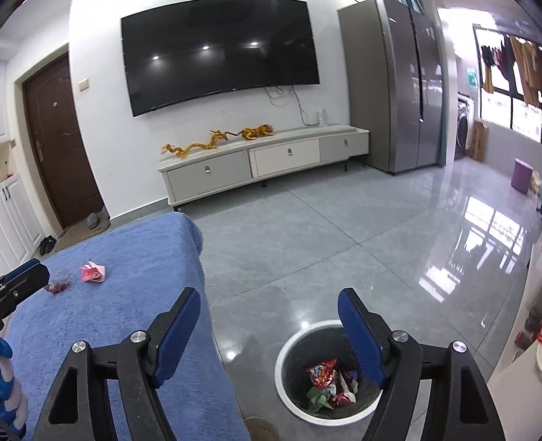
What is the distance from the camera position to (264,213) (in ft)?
4.901

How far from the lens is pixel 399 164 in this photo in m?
1.801

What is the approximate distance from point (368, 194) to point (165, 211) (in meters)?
1.617

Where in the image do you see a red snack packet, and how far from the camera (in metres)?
(320, 375), 0.444 metres

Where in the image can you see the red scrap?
(57,286)

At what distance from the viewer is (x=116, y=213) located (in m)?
1.611

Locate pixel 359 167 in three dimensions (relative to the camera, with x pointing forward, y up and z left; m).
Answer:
(2.104, 0.542, -0.892)

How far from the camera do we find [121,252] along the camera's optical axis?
0.448m

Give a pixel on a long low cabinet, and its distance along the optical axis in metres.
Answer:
[266, 162], 1.660 metres

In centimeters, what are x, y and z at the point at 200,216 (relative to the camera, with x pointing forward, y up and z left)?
(156.5, 2.9, 50.3)

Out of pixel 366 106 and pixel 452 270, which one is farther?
pixel 366 106

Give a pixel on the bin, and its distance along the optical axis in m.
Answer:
(290,348), 0.427 m

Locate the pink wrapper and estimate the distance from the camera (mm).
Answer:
(92, 272), 355 mm

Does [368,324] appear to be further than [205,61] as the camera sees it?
No

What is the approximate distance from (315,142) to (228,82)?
0.848 meters

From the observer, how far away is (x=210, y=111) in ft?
5.155

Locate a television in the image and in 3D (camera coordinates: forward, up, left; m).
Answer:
(218, 51), at (1.309, 1.282, 0.388)

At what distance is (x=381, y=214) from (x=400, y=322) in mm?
806

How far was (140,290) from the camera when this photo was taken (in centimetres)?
33.7

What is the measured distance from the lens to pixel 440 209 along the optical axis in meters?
1.302

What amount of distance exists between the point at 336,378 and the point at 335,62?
2.397m

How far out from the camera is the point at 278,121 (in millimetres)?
1832

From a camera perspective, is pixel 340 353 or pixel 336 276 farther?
pixel 336 276
